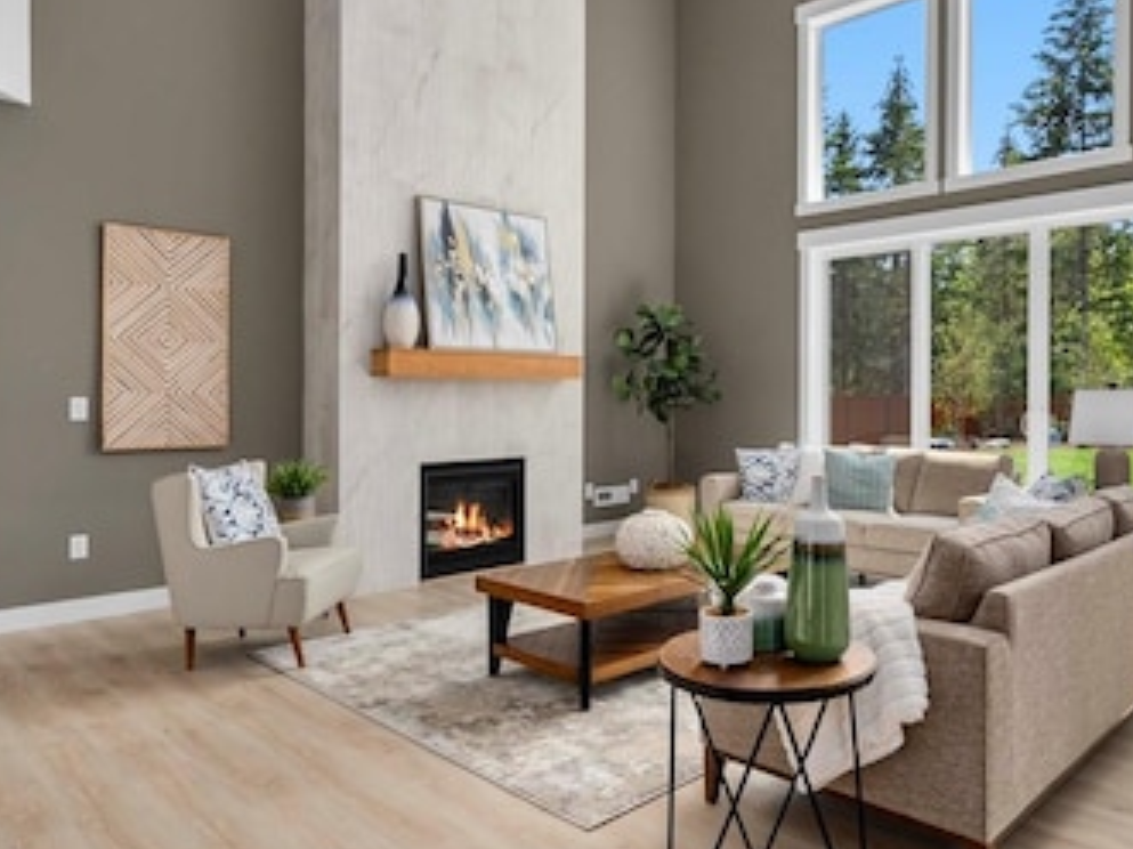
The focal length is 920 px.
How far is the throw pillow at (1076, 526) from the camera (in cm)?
280.1
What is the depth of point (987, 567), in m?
2.29
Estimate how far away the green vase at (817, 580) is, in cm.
191.3
